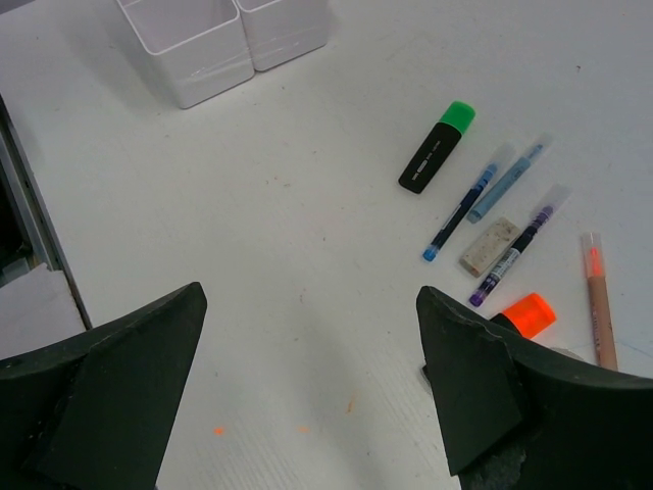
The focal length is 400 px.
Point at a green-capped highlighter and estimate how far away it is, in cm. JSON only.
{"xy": [438, 148], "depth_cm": 36.3}
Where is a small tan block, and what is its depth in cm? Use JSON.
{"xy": [490, 246], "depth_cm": 32.2}
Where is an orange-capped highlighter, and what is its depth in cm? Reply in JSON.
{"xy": [530, 315], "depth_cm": 29.2}
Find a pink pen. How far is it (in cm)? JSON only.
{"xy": [597, 300], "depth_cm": 30.1}
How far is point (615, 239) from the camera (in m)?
0.329
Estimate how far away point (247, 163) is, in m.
0.388
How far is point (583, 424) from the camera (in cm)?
5.6
